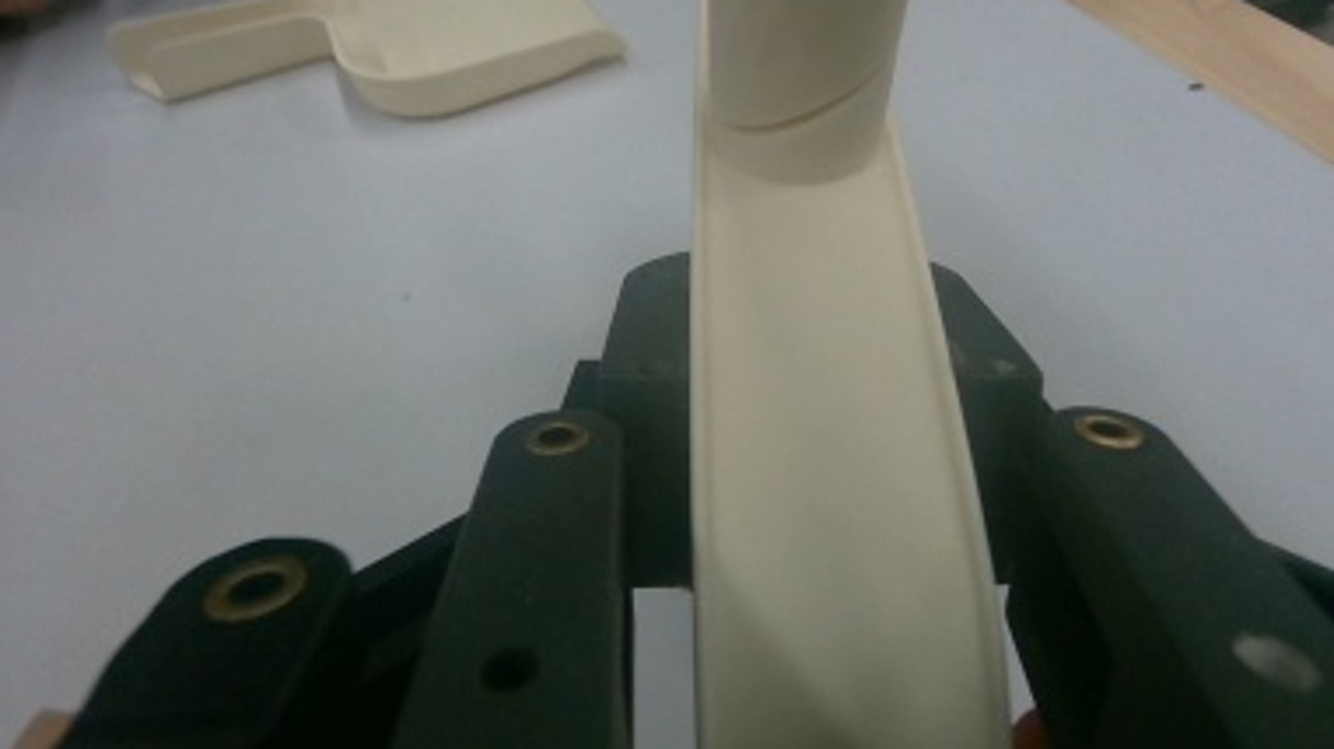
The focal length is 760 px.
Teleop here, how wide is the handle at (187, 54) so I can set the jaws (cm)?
about 3.2 cm

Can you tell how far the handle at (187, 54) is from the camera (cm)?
about 29.5 cm

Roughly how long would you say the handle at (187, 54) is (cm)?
about 8.1 cm

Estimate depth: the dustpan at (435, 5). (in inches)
about 13.4 in

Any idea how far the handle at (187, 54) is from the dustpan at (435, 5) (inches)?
about 3.9 in

